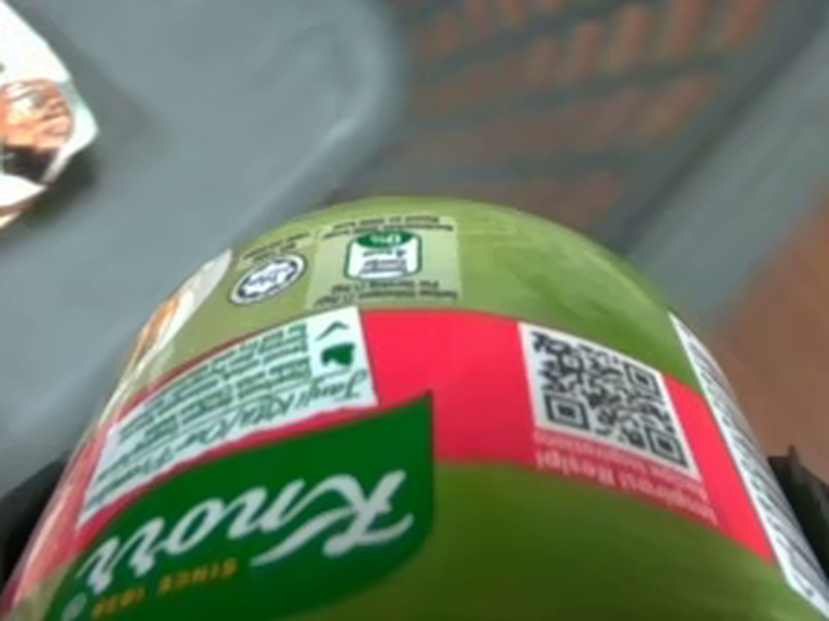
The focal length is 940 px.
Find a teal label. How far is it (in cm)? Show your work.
Position in the image: (287, 521)
Edges: (54, 602), (430, 479)
Span in the image = √((430 − 54)² + (602 − 479)²) = 396 px
Actual span ≈ 2.7 cm
Distance from the camera = focal length × actual span ÷ span in the image = 940 × 2.7 ÷ 396 = 6.4 cm
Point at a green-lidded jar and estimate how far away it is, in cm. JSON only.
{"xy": [420, 489], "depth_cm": 6.2}
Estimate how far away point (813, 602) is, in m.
0.066
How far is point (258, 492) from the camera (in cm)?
6.3
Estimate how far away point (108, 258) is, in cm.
37.2
